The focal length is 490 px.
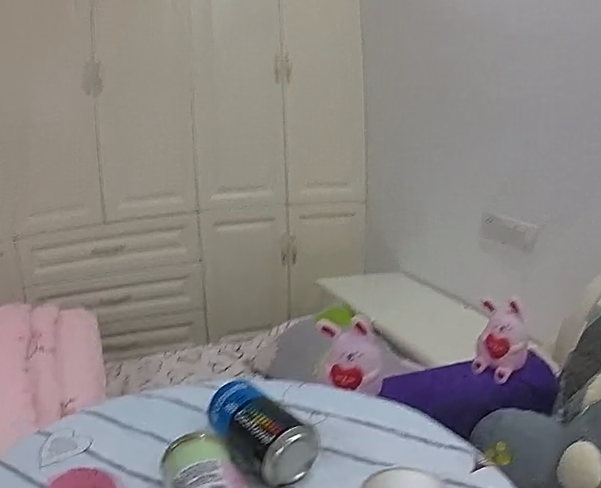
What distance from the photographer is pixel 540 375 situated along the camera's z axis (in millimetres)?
924

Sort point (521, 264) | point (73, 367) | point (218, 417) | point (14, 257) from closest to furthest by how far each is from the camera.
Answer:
point (218, 417)
point (73, 367)
point (521, 264)
point (14, 257)

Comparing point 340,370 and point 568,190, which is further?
point 568,190

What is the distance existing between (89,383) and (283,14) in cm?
172.2

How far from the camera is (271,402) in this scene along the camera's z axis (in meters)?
0.445

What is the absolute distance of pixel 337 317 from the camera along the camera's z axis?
153.8 centimetres

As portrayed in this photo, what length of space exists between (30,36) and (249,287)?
1.480 meters

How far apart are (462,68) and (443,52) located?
0.126 m

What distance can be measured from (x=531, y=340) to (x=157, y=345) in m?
1.527

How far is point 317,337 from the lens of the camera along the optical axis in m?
1.424

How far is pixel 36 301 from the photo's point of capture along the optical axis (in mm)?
1842

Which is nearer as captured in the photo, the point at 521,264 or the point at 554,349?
the point at 554,349

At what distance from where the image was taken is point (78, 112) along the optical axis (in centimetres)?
180.7

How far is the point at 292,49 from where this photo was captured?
206.8 cm

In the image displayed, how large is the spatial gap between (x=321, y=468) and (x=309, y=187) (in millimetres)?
1836

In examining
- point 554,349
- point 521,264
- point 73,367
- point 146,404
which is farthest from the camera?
point 521,264

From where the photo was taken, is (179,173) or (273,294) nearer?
(179,173)

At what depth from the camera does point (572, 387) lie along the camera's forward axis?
0.888 metres

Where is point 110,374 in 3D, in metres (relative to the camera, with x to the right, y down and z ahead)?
(-0.637, 0.418, 1.508)

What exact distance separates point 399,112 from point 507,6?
0.730m

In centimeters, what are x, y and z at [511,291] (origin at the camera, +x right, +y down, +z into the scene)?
(66.5, 11.8, 143.9)

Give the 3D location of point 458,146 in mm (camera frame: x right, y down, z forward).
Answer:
(550, -366, 1651)

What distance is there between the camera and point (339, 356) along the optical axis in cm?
80.3
